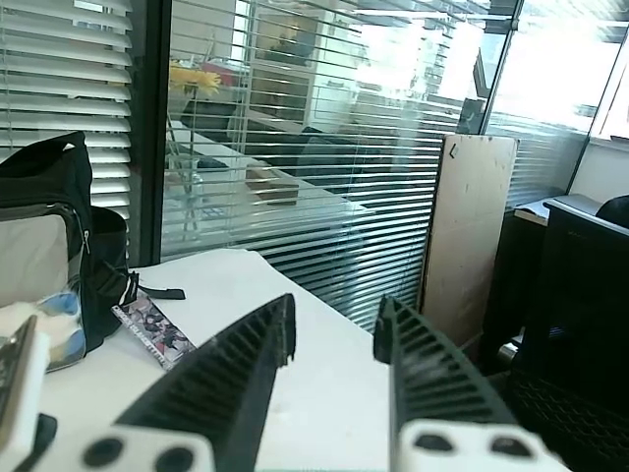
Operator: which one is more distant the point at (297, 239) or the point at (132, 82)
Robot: The point at (297, 239) lies farther out.
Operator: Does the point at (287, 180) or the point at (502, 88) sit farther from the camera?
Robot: The point at (502, 88) is further.
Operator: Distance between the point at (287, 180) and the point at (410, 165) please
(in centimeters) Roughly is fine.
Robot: It's about 42cm.
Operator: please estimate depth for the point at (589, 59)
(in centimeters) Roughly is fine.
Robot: About 162cm from the camera.
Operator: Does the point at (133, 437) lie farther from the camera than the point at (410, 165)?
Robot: Nope
